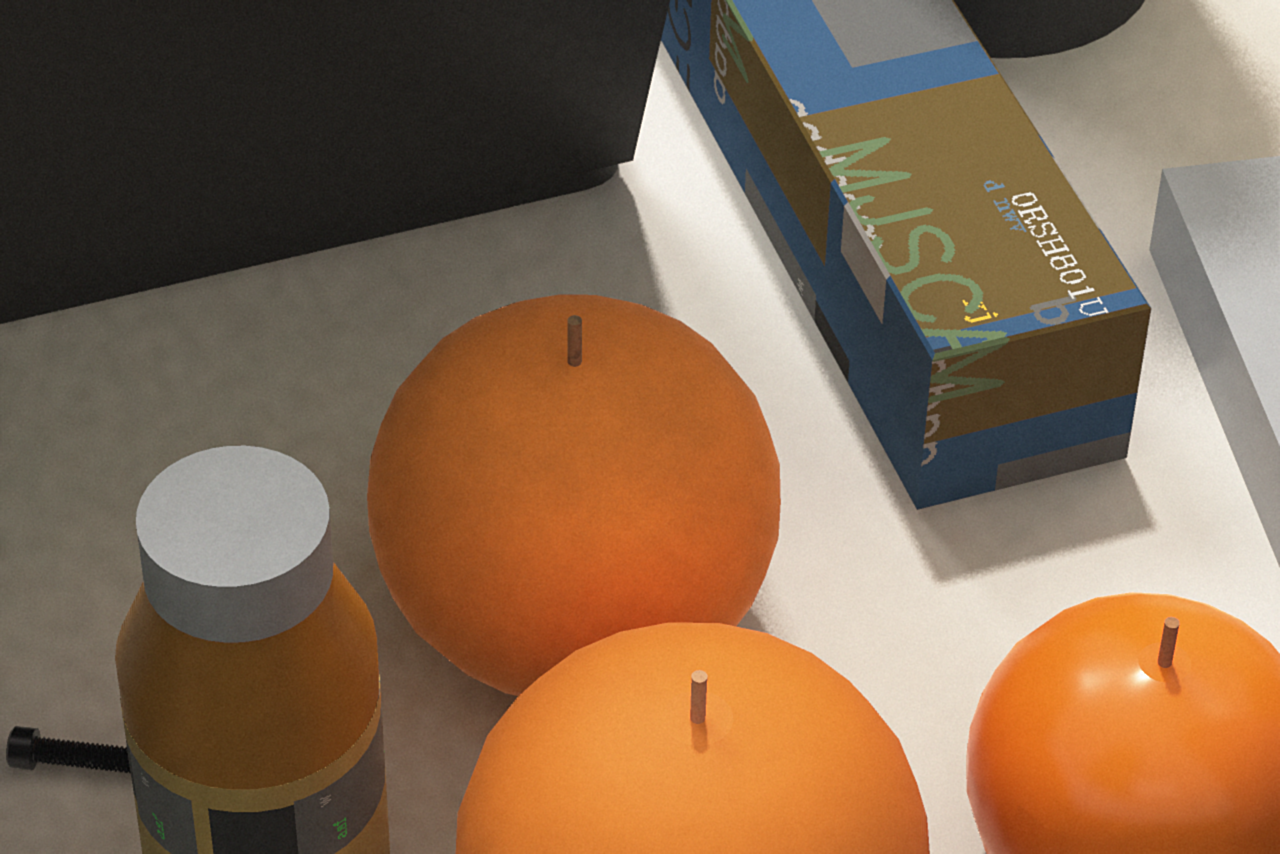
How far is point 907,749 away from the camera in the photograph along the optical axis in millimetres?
645

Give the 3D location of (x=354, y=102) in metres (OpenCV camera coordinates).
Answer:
(-0.056, -0.064, 0.688)

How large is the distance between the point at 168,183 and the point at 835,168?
0.13 meters

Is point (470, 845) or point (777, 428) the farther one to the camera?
point (777, 428)

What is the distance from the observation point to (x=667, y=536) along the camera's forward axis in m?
0.61

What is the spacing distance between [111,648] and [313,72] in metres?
0.12

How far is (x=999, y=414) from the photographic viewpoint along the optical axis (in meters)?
0.67

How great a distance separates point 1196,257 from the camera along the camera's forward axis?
0.71 m

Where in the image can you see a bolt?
(62, 752)

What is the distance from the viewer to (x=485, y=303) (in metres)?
0.73

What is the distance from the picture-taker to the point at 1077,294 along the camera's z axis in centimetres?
66.8

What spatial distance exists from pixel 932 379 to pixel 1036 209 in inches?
1.87

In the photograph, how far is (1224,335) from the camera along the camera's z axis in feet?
2.28

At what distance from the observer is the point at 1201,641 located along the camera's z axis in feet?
1.94

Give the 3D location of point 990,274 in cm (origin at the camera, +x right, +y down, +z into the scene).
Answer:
(6.7, -2.9, 67.2)

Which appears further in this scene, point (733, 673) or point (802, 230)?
point (802, 230)

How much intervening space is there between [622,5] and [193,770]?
0.20 metres

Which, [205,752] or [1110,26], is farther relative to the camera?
[1110,26]
